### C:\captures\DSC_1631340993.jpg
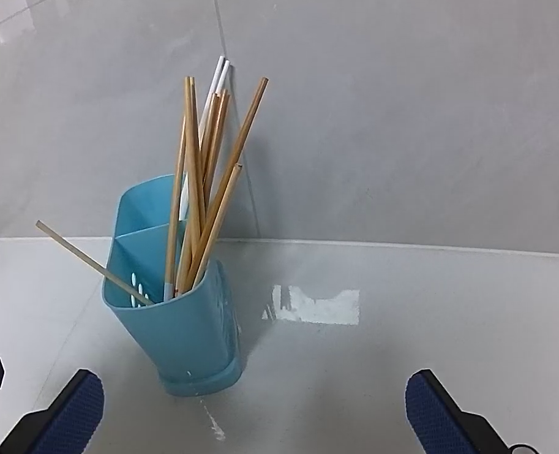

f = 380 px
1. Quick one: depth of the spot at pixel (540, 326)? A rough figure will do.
roughly 12 inches
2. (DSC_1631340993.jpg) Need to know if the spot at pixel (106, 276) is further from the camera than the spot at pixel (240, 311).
no
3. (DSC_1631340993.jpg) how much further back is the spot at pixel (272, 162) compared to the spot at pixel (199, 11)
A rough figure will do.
roughly 4 inches
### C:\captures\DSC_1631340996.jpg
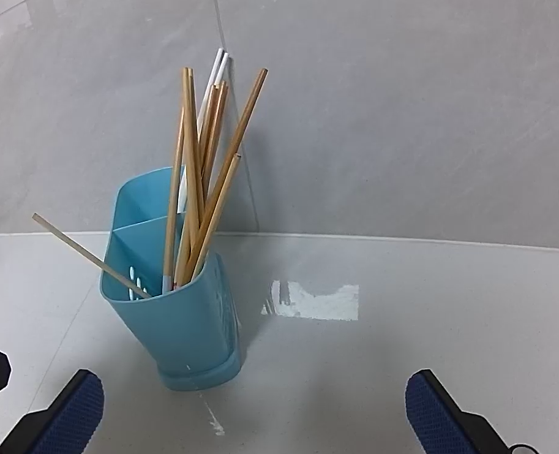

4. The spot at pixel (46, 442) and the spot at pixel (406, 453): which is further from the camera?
the spot at pixel (406, 453)
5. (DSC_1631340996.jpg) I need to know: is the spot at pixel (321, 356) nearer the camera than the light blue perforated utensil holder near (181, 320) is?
no
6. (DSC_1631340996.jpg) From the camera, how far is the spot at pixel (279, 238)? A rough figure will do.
roughly 17 inches
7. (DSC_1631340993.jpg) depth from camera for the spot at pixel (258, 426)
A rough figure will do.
roughly 11 inches
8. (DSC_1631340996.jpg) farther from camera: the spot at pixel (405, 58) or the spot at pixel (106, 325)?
the spot at pixel (106, 325)
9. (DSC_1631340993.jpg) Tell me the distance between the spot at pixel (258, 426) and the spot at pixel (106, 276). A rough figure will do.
roughly 7 inches
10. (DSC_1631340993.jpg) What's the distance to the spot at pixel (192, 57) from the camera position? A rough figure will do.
roughly 12 inches
